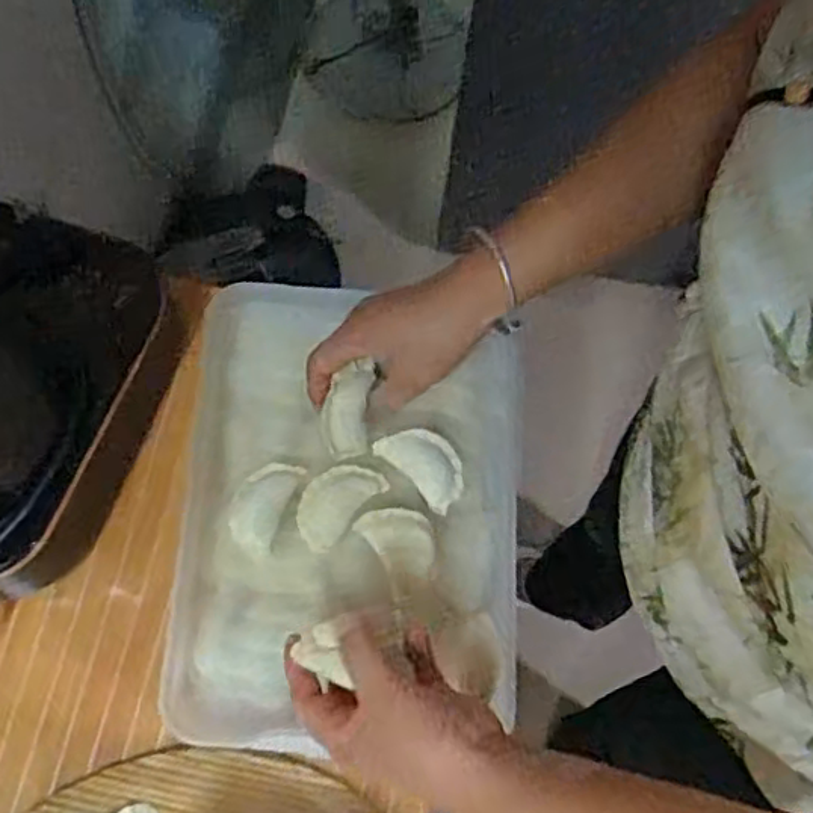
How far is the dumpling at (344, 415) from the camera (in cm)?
58.4
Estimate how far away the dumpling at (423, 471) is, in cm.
59.5
